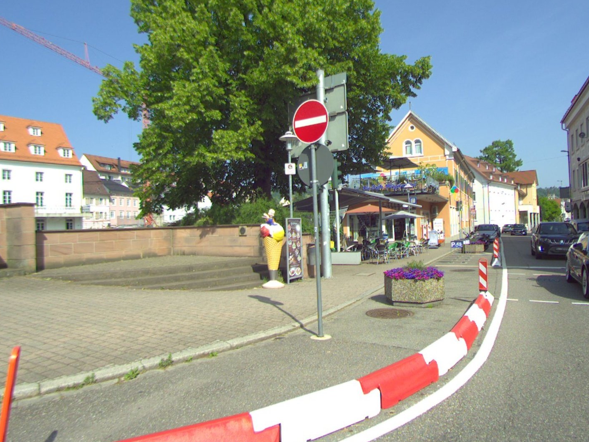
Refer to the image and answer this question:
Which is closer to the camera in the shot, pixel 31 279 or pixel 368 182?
pixel 31 279

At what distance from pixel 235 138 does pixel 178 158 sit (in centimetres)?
311

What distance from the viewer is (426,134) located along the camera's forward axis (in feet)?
131

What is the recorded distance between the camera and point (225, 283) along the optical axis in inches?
409

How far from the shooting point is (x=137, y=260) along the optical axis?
503 inches

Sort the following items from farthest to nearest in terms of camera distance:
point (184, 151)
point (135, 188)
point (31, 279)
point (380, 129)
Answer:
point (380, 129)
point (135, 188)
point (184, 151)
point (31, 279)

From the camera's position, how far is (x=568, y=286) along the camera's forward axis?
9.46m

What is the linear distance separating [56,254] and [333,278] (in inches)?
295

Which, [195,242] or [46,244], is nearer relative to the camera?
[46,244]

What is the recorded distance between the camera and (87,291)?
8462 millimetres

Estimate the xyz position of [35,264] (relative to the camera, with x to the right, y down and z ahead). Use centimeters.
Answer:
(-656, 106, 1070)

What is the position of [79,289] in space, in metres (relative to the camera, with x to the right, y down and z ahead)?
(-4.39, 1.34, 8.61)

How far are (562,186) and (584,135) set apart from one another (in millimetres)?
6908

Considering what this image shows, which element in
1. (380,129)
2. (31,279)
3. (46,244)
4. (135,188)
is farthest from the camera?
(380,129)

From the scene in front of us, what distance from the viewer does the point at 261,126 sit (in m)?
12.9

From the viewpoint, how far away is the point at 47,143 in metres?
62.0

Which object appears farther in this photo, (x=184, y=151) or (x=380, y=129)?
(x=380, y=129)

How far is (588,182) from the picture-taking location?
103 feet

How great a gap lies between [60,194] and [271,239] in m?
59.7

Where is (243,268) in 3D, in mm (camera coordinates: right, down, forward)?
(-1392, 1236, 11300)

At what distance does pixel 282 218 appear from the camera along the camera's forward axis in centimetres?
1286

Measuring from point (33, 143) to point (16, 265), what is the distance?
5815 cm

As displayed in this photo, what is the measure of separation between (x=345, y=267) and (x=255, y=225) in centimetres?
492
